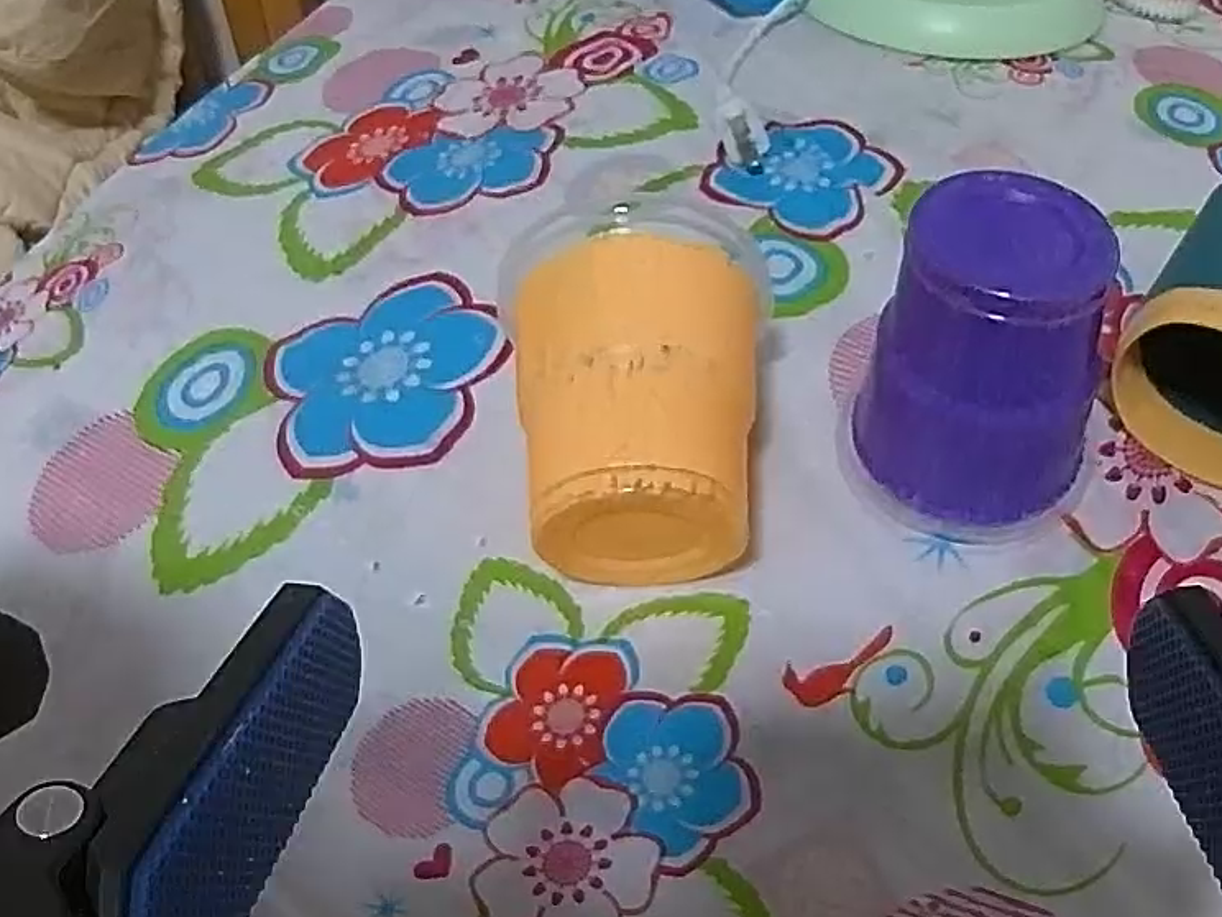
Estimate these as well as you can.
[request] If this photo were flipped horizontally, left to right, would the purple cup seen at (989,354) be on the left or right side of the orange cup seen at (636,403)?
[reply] Left
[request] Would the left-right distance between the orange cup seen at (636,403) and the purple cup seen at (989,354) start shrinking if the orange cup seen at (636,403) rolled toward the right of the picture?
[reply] Yes
